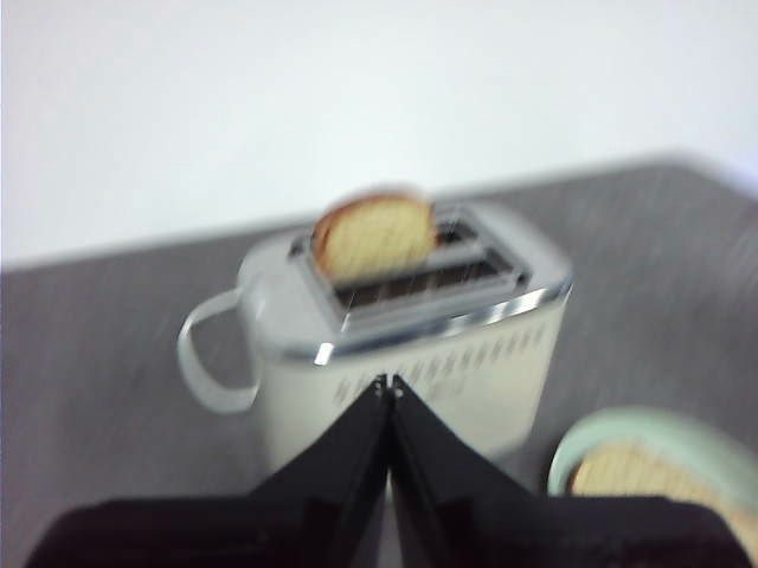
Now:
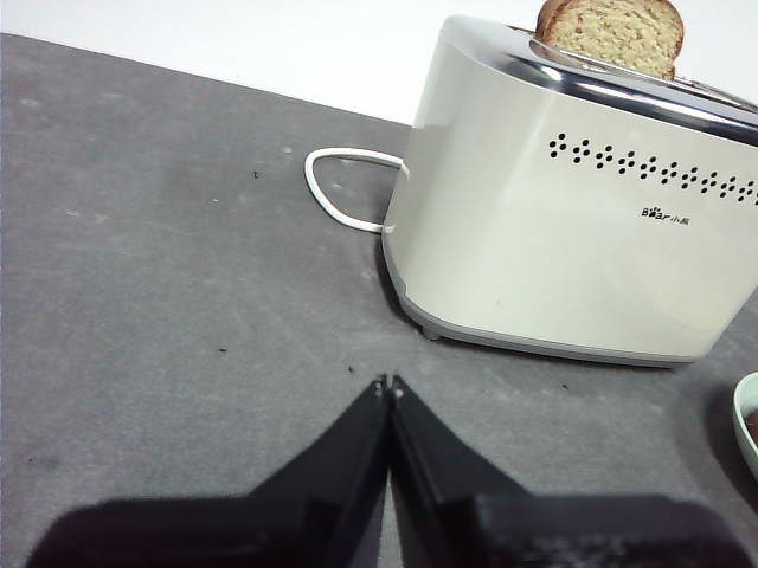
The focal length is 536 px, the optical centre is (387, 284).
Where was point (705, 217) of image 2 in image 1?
[476, 375]
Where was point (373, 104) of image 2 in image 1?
[229, 225]
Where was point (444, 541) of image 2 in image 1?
on the gripper
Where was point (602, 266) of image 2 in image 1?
hidden
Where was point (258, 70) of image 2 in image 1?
[111, 240]
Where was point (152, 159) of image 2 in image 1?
[43, 414]
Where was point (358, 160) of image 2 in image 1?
[227, 310]
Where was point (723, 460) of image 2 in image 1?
hidden
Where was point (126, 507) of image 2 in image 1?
on the gripper
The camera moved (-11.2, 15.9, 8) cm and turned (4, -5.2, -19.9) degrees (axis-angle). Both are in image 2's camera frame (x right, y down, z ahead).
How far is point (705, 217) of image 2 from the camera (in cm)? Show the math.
Same point in image 1: (476, 375)
Lens distortion: small
With the camera's turn undone = (476, 375) rotated by (-4, 5.2, 19.9) degrees = (483, 450)
Parallax in y = 450 − 217 = 233 px
Pixels from centre = 450 − 284 = 166 px
Depth = (focal length × move down − pixels from centre × move ahead) ÷ parallax = (536 × 15.9 − 166 × 8) ÷ 233 = (8522.4 − 1328) ÷ 233 = 7194.4 ÷ 233 = 30.9 cm
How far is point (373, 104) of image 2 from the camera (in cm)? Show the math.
Same point in image 1: (229, 225)
Lens distortion: small
With the camera's turn undone = (229, 225) rotated by (-4, 5.2, 19.9) degrees = (303, 222)
Parallax in y = 222 − 104 = 118 px
Pixels from centre = 222 − 284 = -62 px
Depth = (focal length × move down − pixels from centre × move ahead) ÷ parallax = (536 × 15.9 − (-62) × 8) ÷ 118 = (8522.4 − (-496)) ÷ 118 = 9018.4 ÷ 118 = 76.4 cm
